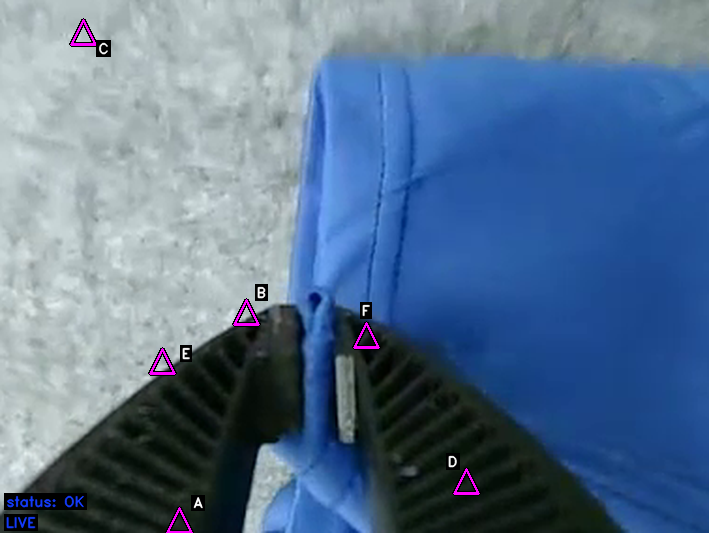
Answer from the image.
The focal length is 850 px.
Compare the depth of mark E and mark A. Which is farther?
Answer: mark E
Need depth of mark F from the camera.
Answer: approximately 12.5 cm
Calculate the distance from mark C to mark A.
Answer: approximately 11.2 cm
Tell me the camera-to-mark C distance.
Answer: approximately 16.7 cm
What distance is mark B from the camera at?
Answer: approximately 19.5 cm
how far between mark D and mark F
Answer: approximately 3.5 cm
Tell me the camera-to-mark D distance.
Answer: approximately 9.4 cm
